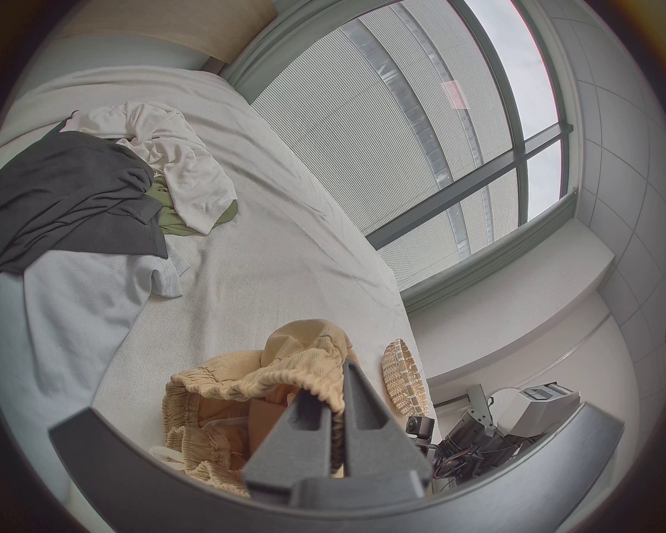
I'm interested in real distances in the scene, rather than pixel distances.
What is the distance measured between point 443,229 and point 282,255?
4.899ft

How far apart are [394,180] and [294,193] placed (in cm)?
91.0

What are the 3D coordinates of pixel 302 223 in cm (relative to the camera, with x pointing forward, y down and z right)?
(56.1, -13.8, -9.3)

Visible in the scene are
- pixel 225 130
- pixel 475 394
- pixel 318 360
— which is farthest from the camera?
pixel 475 394

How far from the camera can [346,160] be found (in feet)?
3.614

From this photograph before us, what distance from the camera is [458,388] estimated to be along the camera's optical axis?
1.635 m

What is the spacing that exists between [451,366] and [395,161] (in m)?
1.928

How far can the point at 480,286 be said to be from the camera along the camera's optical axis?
1.652 m

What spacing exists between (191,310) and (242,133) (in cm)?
62.6

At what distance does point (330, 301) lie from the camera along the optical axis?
1.568 feet

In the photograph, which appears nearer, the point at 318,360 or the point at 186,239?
the point at 318,360

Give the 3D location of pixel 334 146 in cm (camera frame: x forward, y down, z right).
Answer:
(103.6, -77.9, 1.3)

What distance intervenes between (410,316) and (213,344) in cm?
214.5

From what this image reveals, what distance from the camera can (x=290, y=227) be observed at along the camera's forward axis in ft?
1.599

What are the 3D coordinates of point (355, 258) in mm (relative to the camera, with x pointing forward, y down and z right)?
(851, -37, 112)

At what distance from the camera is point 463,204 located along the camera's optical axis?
1.238 meters

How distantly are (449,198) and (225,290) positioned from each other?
5.065 ft

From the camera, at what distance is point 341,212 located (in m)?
1.117

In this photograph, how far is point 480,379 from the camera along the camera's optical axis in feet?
5.032

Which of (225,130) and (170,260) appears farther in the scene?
(225,130)

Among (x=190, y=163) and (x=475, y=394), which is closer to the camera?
(x=190, y=163)

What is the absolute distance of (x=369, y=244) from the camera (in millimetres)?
1388

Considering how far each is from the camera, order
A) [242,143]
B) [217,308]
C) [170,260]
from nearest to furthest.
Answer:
[170,260] → [217,308] → [242,143]
